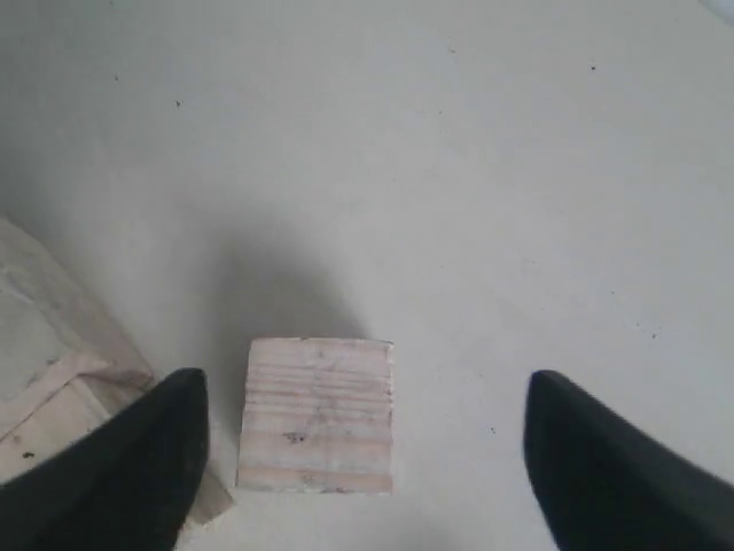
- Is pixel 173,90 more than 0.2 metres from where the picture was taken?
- yep
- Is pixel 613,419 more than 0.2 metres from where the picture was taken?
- nope
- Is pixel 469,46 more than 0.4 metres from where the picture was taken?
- nope
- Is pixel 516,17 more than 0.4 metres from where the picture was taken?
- nope
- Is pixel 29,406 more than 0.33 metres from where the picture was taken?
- nope
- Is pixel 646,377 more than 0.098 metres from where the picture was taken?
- yep
